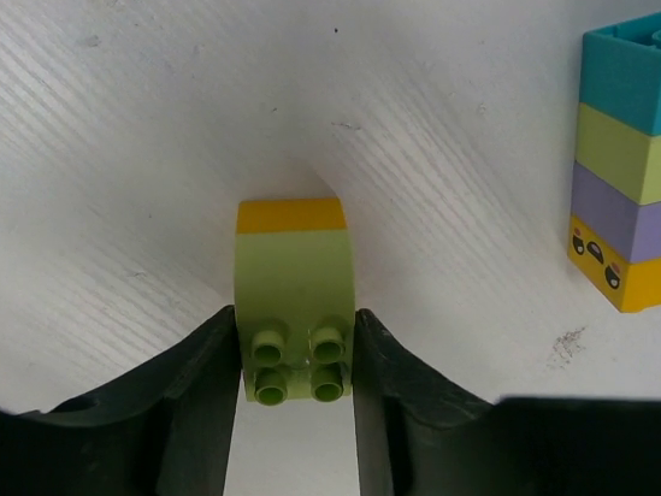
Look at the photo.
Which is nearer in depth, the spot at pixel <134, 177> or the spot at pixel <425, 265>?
spot at pixel <134, 177>
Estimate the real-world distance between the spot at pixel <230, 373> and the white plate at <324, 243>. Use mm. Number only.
not found
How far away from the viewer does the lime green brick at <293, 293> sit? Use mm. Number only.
123
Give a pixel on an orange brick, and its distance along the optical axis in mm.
<290, 216>, 135 mm
